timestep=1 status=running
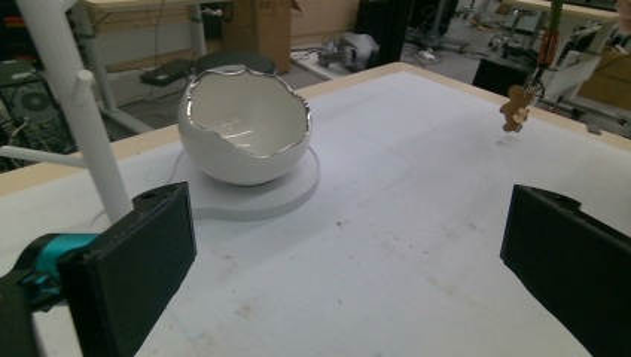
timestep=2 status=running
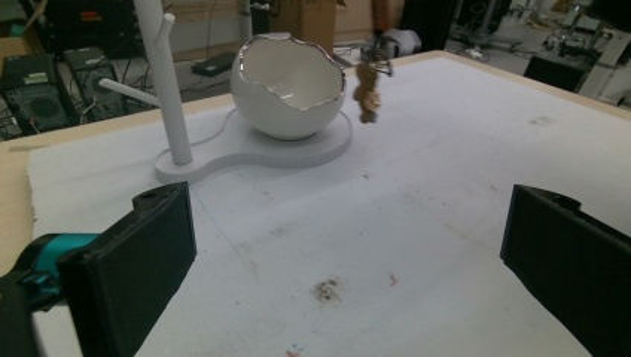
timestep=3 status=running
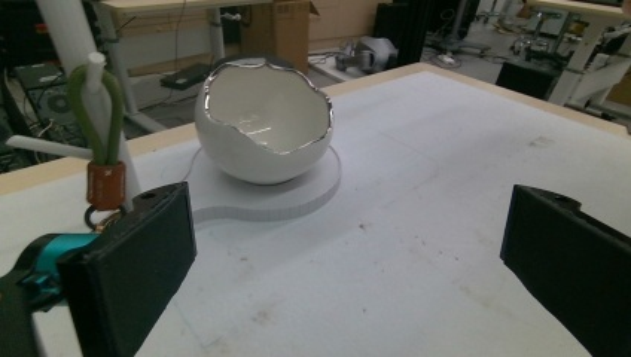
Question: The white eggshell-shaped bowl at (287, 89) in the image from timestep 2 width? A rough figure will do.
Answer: 13 centimeters

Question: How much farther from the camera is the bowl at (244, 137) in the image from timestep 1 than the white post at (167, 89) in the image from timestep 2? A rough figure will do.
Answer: 8 centimeters

